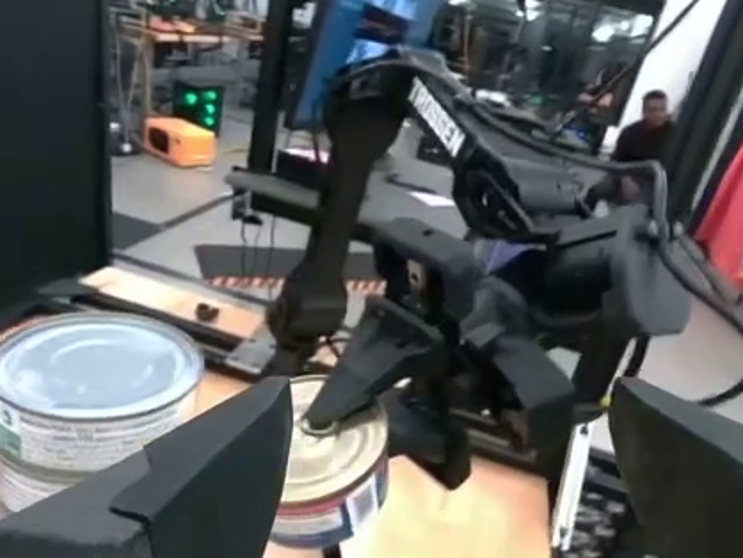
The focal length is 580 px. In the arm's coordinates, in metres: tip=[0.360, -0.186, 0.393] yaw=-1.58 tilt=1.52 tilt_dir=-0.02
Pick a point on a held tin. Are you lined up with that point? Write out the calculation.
Held tin: at (333, 493)
Where the gripper would land if it went straight down: below the picture
Gap right in the picture ≈ -0.006 m
Gap up in the picture ≈ 0.121 m
Picture right, in the arm's axes = (cos(yaw), sin(yaw)) = (cos(-1.58), sin(-1.58)) = (-0.009, -1.000)
Picture up, in the arm's axes = (-sin(yaw), cos(yaw)) = (1.000, -0.009)
Move = gap right × picture right + gap up × picture up = -0.006 × (-0.009, -1.000) + 0.121 × (1.000, -0.009) = (0.121, 0.005) m
Goal = tip + move = (0.360, -0.186) + (0.121, 0.005) = (0.481, -0.181) m
Distance to move = √(0.121² + 0.005²) = 0.121 m
Lined up (within 0.02 m)? 0.121 ≥ 0.02, so no
